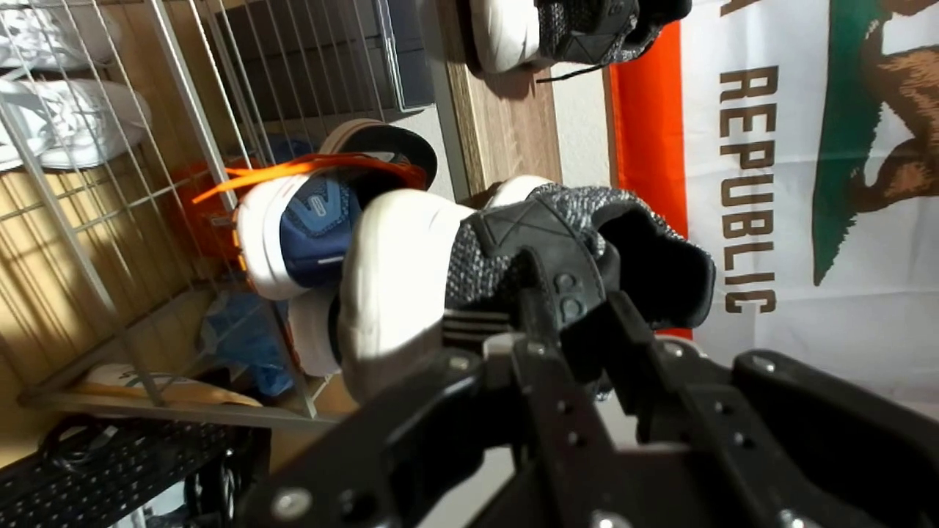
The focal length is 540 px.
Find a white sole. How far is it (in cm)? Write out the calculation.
Location: (507, 28)
Edge pixels: (473, 36), (539, 36)
Apparent size = 539 - 473 = 66 px
Actual size ≈ 3.7 cm
Distance = focal length * actual size / apparent size = 540 * 3.7 / 66 = 30.3 cm
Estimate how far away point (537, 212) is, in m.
0.17
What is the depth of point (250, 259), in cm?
40.6
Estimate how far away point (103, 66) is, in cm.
74.0
